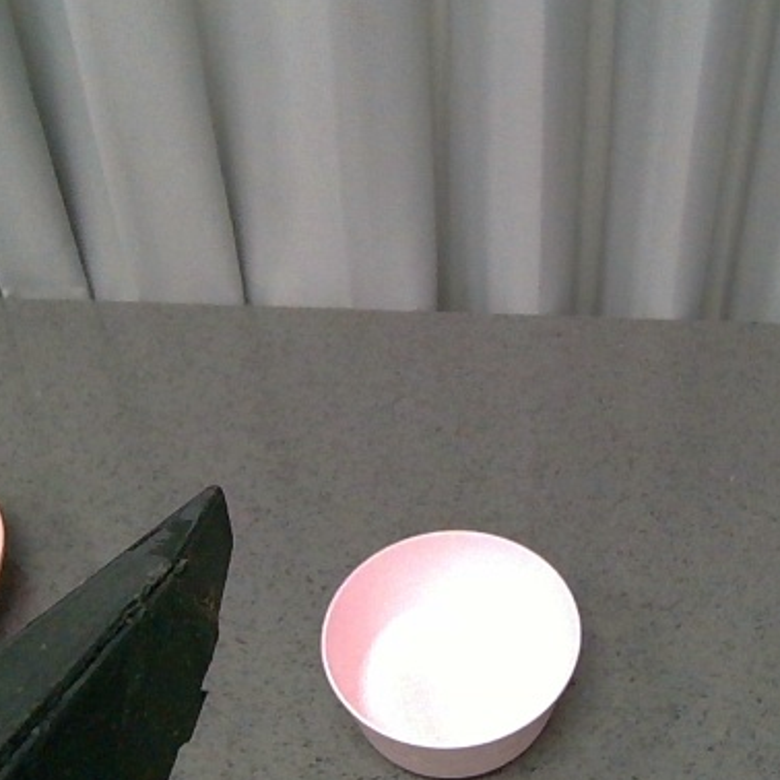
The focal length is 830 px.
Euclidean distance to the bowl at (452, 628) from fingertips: 36cm
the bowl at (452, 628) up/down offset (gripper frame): 29cm down
